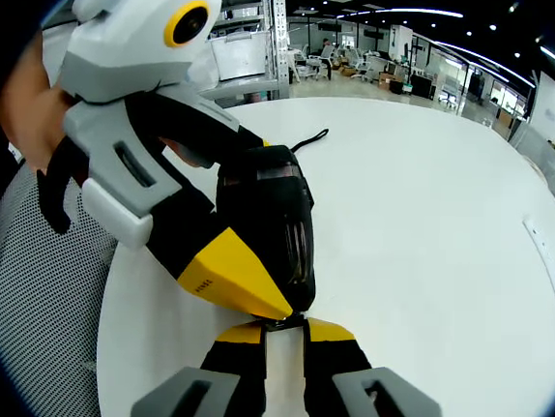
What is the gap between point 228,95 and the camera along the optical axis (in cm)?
79.8

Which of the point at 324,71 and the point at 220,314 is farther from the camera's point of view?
the point at 324,71

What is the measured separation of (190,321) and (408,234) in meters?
0.191

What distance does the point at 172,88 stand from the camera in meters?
0.108

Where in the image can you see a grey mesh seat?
[33,305]

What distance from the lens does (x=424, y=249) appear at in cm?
14.1

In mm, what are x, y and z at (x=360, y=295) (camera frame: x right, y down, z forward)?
(57, 60, 124)

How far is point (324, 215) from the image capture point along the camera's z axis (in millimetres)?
177

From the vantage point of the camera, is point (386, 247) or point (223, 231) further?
point (386, 247)

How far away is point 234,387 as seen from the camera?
46mm

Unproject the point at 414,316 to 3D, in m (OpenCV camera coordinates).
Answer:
(0.096, 0.075, 0.105)

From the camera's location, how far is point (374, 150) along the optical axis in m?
0.251

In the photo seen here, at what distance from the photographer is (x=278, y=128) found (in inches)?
12.21

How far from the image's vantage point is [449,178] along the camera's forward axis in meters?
0.206

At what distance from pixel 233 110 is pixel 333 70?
4.951 metres

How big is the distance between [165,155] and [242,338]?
31.7 cm

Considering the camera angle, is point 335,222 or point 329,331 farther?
point 335,222

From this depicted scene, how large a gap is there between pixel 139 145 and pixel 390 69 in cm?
494.0

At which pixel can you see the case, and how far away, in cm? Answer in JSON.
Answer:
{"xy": [275, 213], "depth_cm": 8.6}
